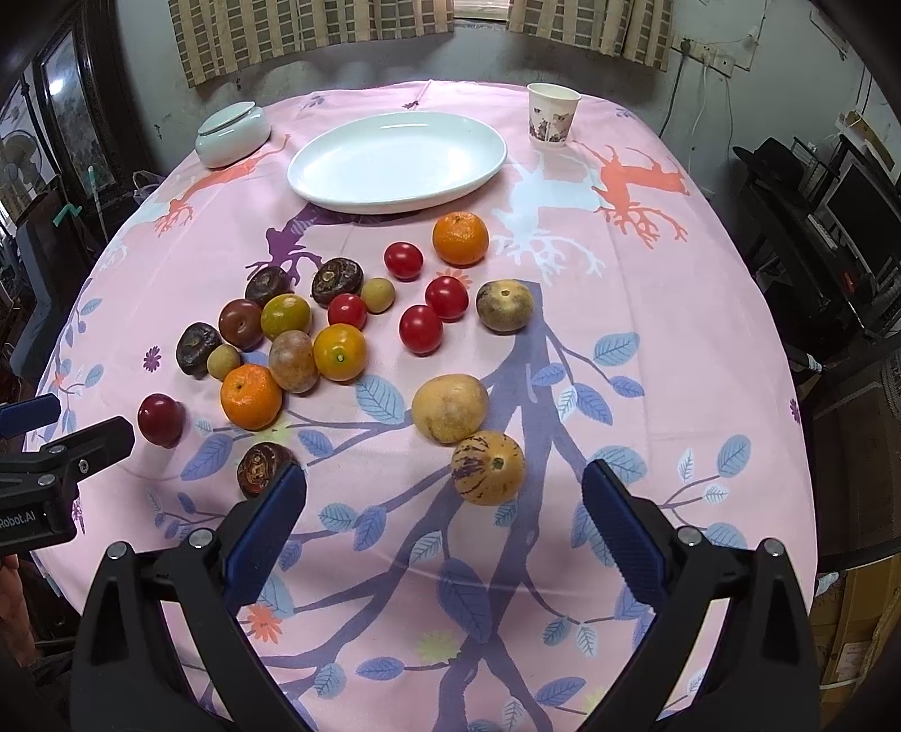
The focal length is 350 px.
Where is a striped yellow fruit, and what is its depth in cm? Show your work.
Location: (487, 468)
Edges: (451, 468), (525, 468)
Span in pixels = 525 - 451 = 74 px
Actual span ≈ 4.0 cm
Distance from the camera = focal length * actual span / span in pixels = 350 * 4.0 / 74 = 18.9 cm
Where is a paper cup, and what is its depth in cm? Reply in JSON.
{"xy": [553, 114], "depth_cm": 34.4}
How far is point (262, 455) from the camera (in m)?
0.191
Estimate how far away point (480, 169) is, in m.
0.346
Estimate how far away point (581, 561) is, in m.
0.174
